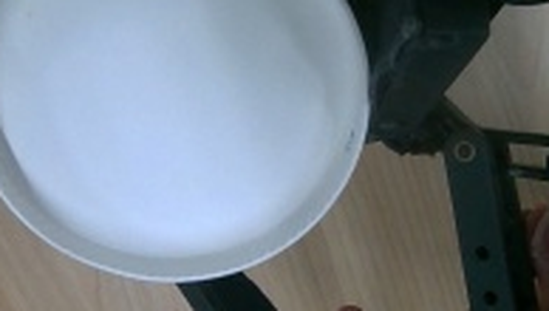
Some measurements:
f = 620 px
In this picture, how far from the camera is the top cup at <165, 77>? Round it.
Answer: 8 cm
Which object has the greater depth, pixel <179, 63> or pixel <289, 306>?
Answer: pixel <289, 306>
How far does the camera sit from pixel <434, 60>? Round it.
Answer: 7 cm
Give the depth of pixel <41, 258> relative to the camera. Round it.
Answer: 29 cm
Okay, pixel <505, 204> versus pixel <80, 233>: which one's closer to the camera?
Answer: pixel <80, 233>
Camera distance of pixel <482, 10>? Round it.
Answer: 7 cm
